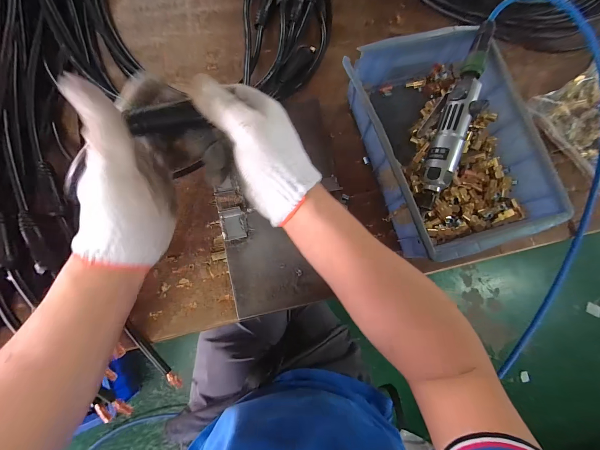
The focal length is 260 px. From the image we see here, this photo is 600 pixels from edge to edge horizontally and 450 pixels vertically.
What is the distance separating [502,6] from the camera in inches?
13.99

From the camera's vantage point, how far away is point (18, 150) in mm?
338

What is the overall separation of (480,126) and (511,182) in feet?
0.307

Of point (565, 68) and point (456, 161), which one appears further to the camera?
point (565, 68)

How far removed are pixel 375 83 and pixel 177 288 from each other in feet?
1.362

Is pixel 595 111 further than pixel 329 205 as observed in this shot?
Yes

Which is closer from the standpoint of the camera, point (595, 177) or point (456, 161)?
point (456, 161)

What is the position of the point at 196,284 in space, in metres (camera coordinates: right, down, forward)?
(-0.141, 0.081, 0.356)

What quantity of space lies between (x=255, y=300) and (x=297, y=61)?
35.8cm

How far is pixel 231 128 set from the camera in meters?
0.211

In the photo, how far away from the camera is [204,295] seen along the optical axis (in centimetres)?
35.4

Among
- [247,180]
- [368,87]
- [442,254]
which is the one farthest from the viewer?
[368,87]

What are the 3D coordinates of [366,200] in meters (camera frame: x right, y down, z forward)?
(0.102, -0.037, 0.395)

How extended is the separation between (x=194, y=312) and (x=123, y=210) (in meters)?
0.199

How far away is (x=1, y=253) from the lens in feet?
0.968

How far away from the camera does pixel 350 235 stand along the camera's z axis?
245 mm

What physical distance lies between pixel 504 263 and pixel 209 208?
4.419 ft

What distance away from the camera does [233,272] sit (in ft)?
1.137

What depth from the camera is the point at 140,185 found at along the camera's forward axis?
0.206 metres

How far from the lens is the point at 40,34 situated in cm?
36.7

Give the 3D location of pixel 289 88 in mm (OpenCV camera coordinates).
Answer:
(-15, -210, 399)

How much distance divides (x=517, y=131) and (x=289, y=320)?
469 millimetres

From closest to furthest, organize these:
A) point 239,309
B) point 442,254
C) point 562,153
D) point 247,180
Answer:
1. point 247,180
2. point 442,254
3. point 239,309
4. point 562,153
